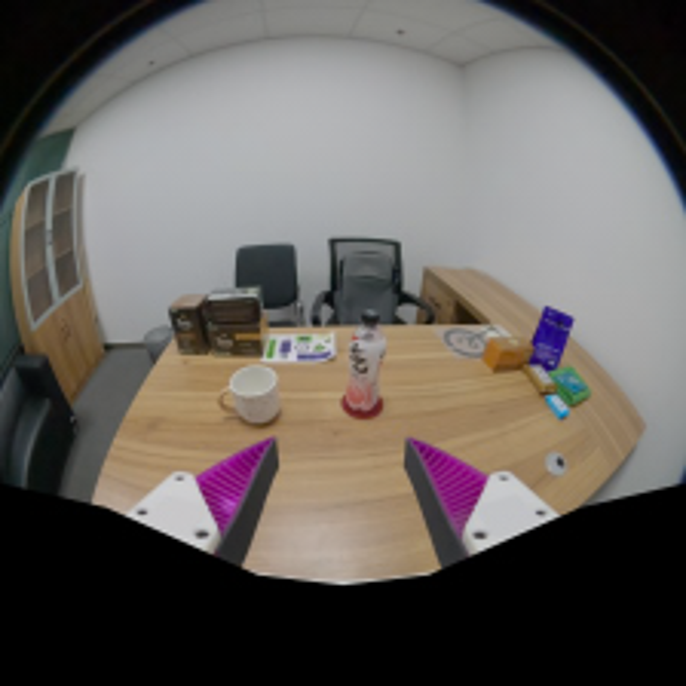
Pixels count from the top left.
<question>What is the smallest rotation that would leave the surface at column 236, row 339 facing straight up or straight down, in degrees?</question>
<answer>88 deg</answer>
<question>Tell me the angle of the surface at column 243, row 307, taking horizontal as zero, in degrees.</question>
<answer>89 deg</answer>
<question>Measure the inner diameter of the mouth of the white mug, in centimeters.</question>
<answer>8.1 centimetres</answer>
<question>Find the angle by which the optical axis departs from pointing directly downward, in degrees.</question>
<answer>58 deg</answer>
